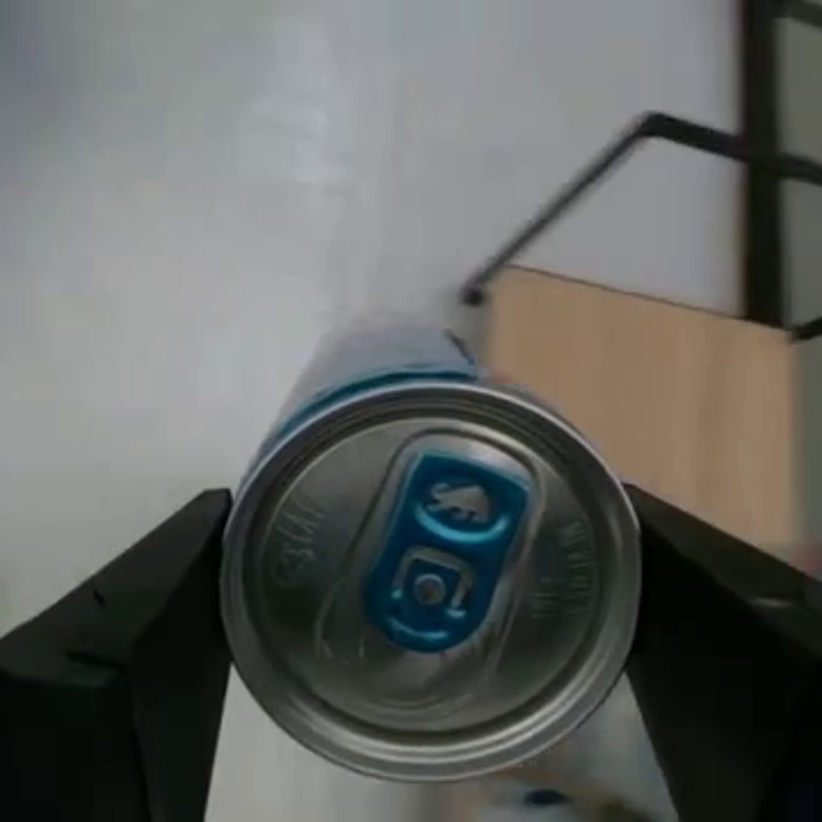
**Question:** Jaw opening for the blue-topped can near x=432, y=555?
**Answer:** 5.2 cm

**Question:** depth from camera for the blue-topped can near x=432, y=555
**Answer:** 9.1 cm

